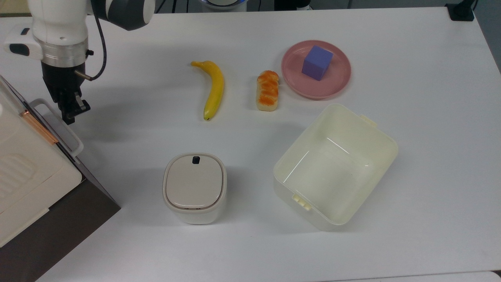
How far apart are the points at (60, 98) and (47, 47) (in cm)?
14.2
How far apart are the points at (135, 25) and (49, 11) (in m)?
0.142
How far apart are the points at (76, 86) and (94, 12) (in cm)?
14.4
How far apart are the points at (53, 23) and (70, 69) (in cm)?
10.2
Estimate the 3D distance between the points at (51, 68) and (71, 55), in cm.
5.2
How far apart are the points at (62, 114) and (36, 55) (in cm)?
17.7
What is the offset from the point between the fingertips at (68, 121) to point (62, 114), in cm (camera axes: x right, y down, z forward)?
0.0, -1.2, -2.4
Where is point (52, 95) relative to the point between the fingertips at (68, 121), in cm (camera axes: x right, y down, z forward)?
-1.2, -5.2, -4.0
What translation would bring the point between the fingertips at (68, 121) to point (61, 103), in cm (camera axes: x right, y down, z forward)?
1.9, -3.2, -6.4
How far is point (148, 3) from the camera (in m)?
0.618
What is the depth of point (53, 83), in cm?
64.4
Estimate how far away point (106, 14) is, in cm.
62.0
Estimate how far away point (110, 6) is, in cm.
60.4
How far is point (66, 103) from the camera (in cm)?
71.2
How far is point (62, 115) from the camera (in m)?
0.745
